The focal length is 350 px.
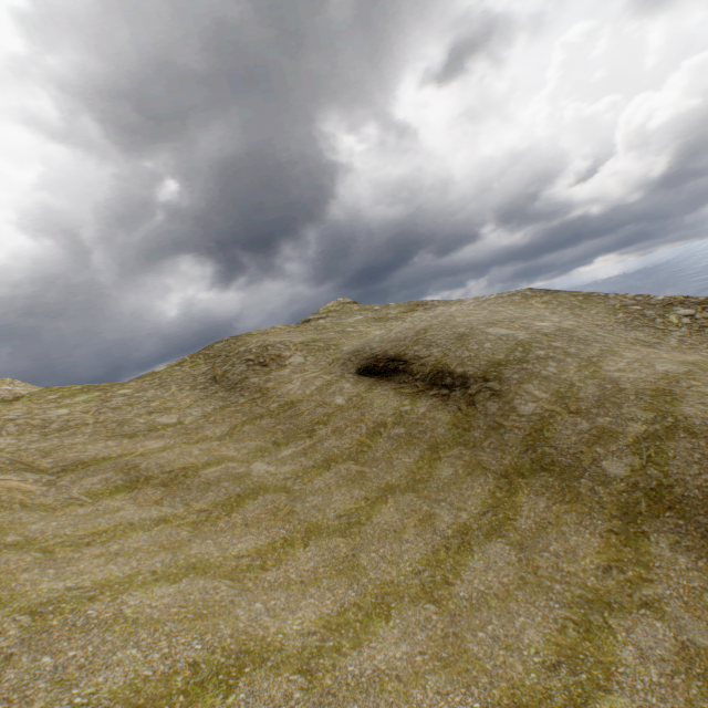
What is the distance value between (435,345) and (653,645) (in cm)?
1541

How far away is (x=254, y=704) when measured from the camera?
5258 mm

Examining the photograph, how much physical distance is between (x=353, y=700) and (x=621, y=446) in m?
10.7

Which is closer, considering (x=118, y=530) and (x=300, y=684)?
(x=300, y=684)

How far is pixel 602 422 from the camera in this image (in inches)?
489

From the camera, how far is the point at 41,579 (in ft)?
23.9

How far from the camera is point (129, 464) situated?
14.1m

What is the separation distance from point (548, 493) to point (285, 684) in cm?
870

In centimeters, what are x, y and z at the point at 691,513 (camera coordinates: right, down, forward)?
(855, 404, 895)

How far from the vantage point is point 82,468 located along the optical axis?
540 inches

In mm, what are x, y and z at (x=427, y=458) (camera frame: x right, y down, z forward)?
(2827, 4017, 13602)

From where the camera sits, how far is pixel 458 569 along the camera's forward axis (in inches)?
347

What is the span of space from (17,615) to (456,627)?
26.2ft

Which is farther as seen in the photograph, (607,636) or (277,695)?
(607,636)

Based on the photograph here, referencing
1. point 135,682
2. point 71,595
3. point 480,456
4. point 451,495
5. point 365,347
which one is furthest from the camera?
point 365,347

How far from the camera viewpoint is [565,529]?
9602 millimetres

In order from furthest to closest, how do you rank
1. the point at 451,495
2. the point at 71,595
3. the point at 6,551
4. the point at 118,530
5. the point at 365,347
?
the point at 365,347 > the point at 451,495 > the point at 118,530 > the point at 6,551 > the point at 71,595

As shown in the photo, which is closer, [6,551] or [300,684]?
[300,684]

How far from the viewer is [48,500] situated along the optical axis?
1148 centimetres

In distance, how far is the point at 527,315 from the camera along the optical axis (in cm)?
2641

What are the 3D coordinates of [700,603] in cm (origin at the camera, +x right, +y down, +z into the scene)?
(717, 516, 732)

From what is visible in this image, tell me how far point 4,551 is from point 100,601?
385 cm

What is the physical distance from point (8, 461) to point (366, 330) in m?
28.4
